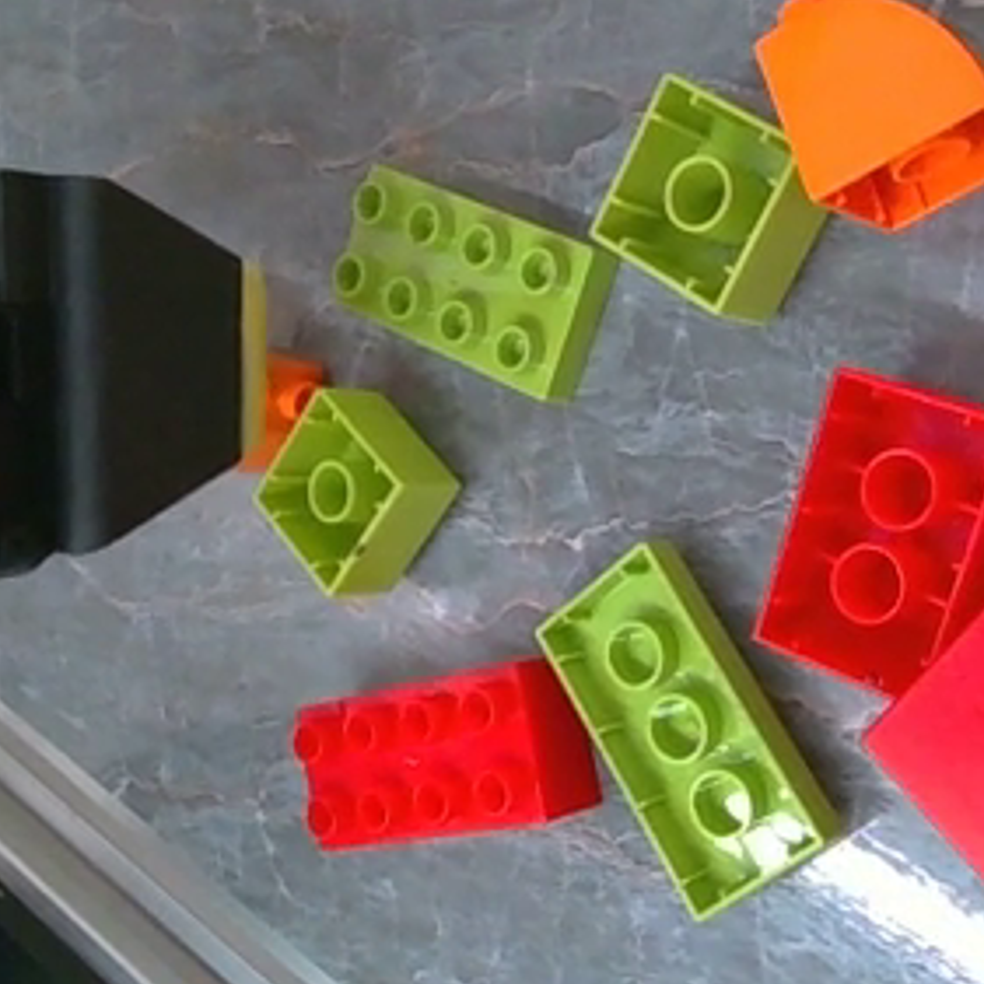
Using pixel coordinates with the origin at the top-left corner, does the orange lego at column 901, row 120 have a smaller x value than the lime green brick at column 723, row 793?
no
A point further along the ray from the lime green brick at column 723, row 793 past the red lego at column 467, row 751 lies on which side of the red lego at column 467, row 751, left or right?
left
Which side of the orange lego at column 901, row 120 is the midpoint between the orange lego at column 901, row 120 and the red lego at column 467, row 751, right or left?
left
